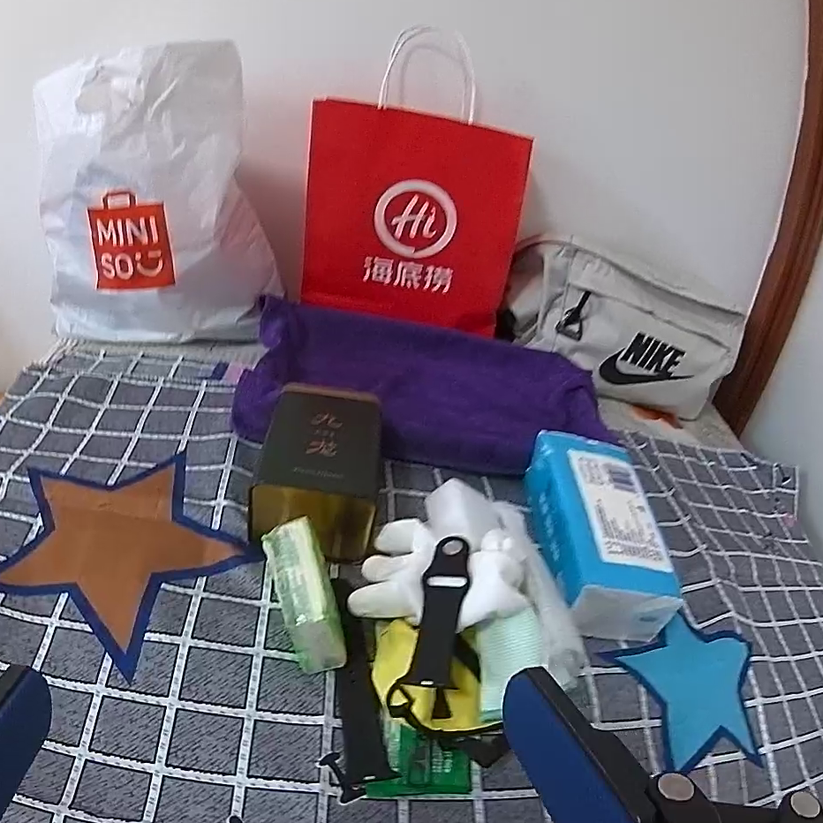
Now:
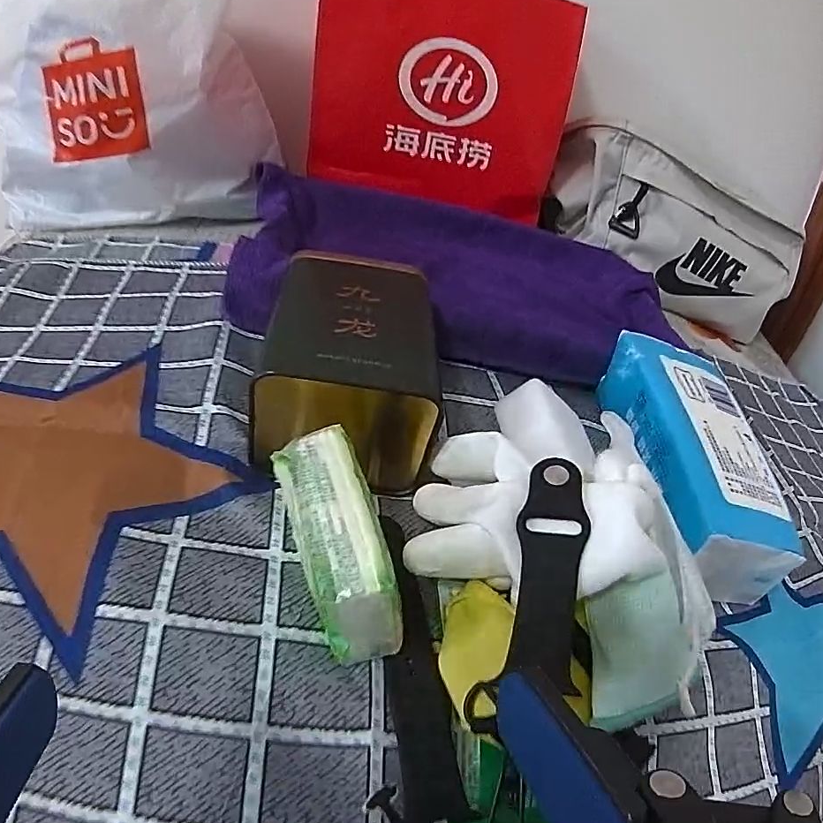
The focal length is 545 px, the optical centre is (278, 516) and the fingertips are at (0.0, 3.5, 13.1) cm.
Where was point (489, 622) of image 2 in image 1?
[403, 645]
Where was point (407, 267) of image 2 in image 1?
[365, 394]
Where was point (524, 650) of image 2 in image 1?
[421, 661]
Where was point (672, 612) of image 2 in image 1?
[534, 639]
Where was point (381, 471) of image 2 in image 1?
[342, 547]
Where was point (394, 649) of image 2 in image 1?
[340, 664]
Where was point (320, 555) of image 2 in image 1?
[288, 600]
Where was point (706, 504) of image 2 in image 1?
[584, 563]
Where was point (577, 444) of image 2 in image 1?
[478, 524]
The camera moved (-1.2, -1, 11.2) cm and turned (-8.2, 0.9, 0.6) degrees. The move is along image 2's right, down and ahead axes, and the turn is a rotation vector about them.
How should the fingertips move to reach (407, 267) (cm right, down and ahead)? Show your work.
Same point in image 1: (365, 394)
Lens distortion: too large to triangulate
Depth ≈ 27.5 cm
Right of the camera ≈ 7.2 cm
Down from the camera ≈ -13.9 cm
From the fingertips = (right, down, depth) − fingertips = (7.2, -13.9, 27.5) − (0.0, 3.5, 13.1) = (7.2, -17.4, 14.4) cm
Between the fingers? no
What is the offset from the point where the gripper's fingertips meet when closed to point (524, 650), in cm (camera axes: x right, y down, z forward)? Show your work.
Same point in image 1: (421, 661)
Lens distortion: too large to triangulate
Depth ≈ 16.4 cm
Right of the camera ≈ 8.2 cm
Down from the camera ≈ 4.4 cm
From the fingertips = (right, down, depth) − fingertips = (8.2, 4.4, 16.4) − (0.0, 3.5, 13.1) = (8.2, 0.9, 3.3) cm
Between the fingers? no
